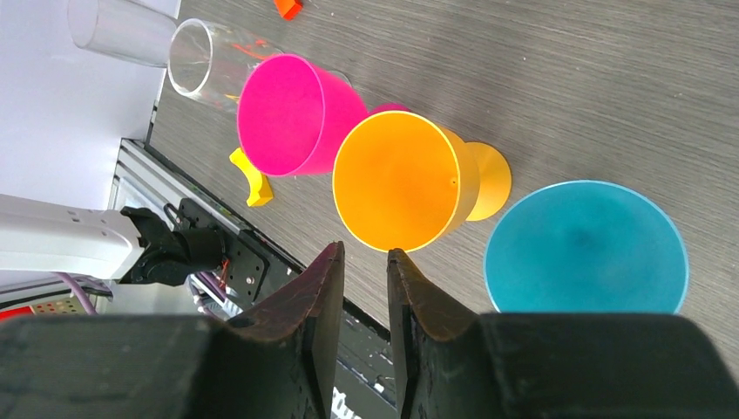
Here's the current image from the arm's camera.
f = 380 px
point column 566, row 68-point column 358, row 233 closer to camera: Point column 358, row 233.
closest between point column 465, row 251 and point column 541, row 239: Point column 541, row 239.
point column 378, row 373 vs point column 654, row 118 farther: Point column 378, row 373.
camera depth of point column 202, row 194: 58 centimeters.
